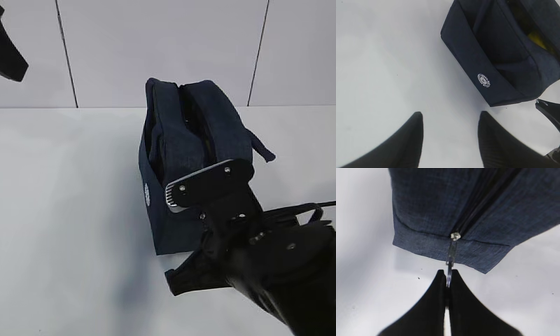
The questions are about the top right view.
(1) Which way is the small round white emblem seen at (483, 79) from the fingertips, left or right, and how far (inches)? Return JSON. Use signs: + is right.
Solution: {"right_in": 3}
(2) What distance along the pointing axis separates the jaws from the small round white emblem seen at (483, 79) (inches)? Return JSON.
Solution: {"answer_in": 8}
